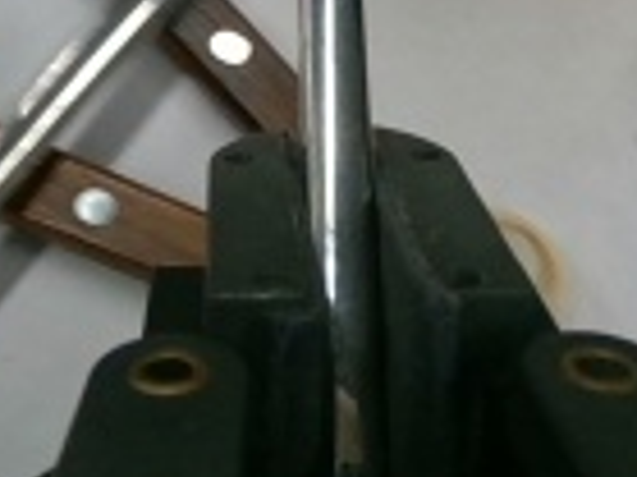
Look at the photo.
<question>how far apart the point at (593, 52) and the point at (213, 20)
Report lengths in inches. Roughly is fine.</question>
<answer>3 in</answer>
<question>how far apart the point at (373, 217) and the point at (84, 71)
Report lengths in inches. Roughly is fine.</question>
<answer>4 in</answer>
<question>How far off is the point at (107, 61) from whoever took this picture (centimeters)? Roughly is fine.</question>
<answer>17 cm</answer>
